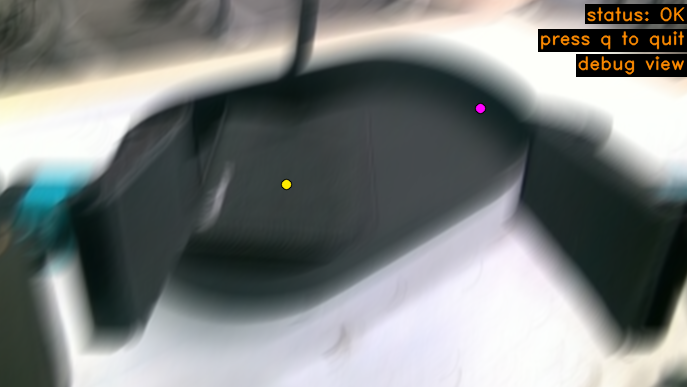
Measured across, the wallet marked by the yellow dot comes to 9.2 cm.
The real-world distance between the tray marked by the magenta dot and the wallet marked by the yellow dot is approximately 19.3 cm.
